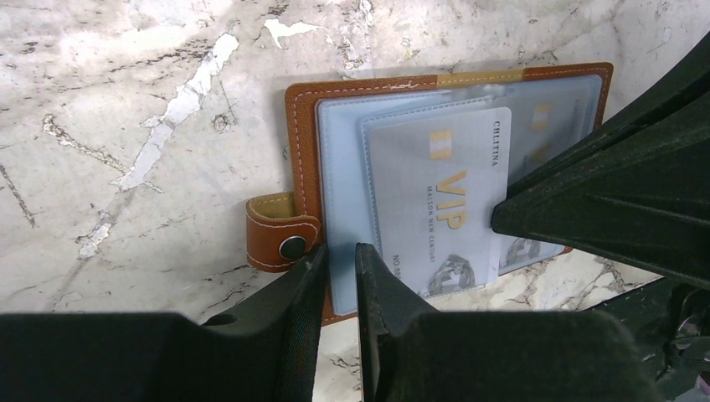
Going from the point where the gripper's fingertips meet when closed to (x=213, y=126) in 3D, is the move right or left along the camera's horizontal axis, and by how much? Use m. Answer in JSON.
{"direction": "left", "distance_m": 0.044}

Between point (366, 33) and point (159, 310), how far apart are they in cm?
13.2

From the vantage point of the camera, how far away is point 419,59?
0.149 metres

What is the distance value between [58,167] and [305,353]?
0.098 meters

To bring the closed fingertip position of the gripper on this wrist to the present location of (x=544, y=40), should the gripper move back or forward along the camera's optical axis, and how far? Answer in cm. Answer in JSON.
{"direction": "forward", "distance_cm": 2.0}

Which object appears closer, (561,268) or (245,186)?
(245,186)

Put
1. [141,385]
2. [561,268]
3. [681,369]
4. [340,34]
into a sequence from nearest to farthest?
[141,385] → [340,34] → [561,268] → [681,369]

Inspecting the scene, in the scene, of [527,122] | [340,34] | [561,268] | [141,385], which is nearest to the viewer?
[141,385]

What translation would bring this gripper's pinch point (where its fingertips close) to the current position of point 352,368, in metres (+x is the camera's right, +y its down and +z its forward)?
(0.004, 0.062, 0.030)

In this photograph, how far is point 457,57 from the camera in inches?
6.11

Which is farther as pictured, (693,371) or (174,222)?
(693,371)

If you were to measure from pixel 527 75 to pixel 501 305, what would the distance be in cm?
12.5

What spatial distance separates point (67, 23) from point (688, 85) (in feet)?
0.628

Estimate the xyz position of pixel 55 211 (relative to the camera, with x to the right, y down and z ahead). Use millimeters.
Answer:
(-99, 2, 117)

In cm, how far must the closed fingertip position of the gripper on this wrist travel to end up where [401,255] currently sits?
2.6

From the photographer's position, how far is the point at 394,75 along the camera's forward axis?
0.483ft

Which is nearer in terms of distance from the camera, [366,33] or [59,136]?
[59,136]

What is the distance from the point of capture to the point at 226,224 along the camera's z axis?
138 mm

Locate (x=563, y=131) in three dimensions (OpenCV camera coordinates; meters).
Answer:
(0.094, -0.034, 0.166)

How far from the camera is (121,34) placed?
11.1 cm

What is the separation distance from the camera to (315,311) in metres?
0.112

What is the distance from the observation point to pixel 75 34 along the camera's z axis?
107 mm

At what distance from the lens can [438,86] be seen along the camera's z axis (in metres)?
0.142

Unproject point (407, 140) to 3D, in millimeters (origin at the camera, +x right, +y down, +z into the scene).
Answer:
(18, -24, 136)

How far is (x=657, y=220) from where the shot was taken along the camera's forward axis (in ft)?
0.422

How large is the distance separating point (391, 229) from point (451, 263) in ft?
0.118

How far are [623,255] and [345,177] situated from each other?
4.27 inches
